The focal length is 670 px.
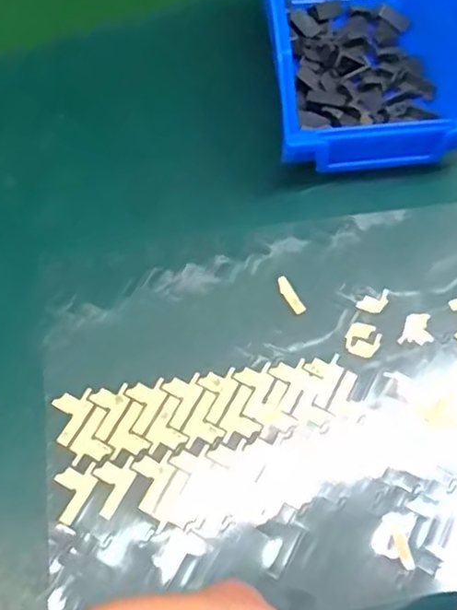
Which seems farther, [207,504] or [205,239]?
[205,239]

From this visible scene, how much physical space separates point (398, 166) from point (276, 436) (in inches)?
6.21

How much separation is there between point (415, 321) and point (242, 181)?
0.113 meters

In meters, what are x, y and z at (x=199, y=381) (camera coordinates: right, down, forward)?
(-0.013, 0.036, 0.314)

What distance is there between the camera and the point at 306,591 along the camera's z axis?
27.7 cm

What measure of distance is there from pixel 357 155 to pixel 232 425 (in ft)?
0.491

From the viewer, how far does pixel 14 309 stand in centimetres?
33.0

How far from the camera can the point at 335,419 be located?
12.14 inches

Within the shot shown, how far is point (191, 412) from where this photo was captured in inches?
12.18

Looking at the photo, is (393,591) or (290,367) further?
(290,367)

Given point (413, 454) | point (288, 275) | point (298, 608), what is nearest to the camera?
point (298, 608)

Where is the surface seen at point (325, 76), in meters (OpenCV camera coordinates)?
(0.054, -0.128, 0.368)

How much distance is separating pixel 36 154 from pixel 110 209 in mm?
54

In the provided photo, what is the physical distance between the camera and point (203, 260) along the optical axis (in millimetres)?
337

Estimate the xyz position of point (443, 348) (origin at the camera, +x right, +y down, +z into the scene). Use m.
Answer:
(0.104, 0.021, 0.320)

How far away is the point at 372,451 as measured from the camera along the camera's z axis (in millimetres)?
303

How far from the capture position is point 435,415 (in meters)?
0.309

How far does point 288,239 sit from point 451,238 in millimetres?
85

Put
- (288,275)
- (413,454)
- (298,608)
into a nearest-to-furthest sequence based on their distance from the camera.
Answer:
(298,608)
(413,454)
(288,275)

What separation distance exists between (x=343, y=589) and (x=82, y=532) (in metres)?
0.111

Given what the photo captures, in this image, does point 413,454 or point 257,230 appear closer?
point 413,454

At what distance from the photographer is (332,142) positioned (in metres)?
0.329

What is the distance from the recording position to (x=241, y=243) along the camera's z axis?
34.0cm
